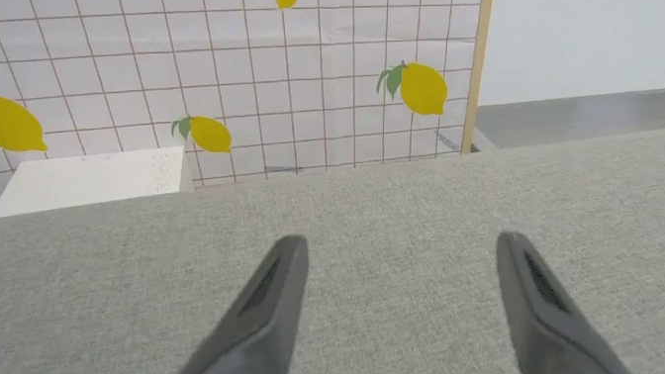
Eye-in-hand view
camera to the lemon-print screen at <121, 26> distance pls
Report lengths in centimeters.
64.2 centimeters.
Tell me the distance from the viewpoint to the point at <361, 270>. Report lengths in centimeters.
19.1 centimeters.
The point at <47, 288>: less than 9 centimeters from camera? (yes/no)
No.
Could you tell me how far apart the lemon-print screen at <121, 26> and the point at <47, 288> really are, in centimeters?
53.2 centimeters.
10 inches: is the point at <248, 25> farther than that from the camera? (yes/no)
Yes.
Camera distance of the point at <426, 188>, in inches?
9.8 inches.
